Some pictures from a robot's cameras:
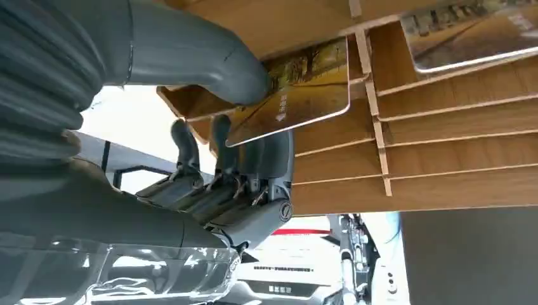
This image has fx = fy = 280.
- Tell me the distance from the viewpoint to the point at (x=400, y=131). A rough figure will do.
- Measured from the camera, the point at (x=400, y=131) is 15 cm away.
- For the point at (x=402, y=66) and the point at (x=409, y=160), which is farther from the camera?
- In this photo, of the point at (x=402, y=66) and the point at (x=409, y=160), the more distant one is the point at (x=409, y=160).
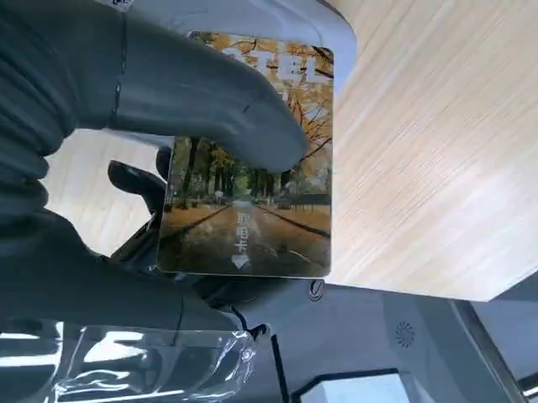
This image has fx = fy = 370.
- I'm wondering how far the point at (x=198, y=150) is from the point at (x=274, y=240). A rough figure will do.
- Going straight from the point at (x=274, y=240) to the point at (x=198, y=150) covers 4 cm.
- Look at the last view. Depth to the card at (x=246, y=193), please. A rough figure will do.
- The card at (x=246, y=193) sits 12 cm from the camera.
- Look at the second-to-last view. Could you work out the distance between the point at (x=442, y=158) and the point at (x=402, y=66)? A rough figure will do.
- The segment joining the point at (x=442, y=158) and the point at (x=402, y=66) has a length of 7 cm.
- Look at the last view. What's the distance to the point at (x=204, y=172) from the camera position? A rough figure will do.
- The point at (x=204, y=172) is at a depth of 12 cm.
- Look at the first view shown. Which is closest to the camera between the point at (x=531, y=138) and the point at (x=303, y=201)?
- For the point at (x=531, y=138) versus the point at (x=303, y=201), closer to the camera is the point at (x=531, y=138).
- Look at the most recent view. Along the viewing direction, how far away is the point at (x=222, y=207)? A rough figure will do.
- The point at (x=222, y=207) sits 12 cm from the camera.
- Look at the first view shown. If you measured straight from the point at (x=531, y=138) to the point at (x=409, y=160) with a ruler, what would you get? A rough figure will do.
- distance from the point at (x=531, y=138) to the point at (x=409, y=160) is roughly 6 cm
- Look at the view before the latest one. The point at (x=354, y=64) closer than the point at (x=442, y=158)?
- Yes
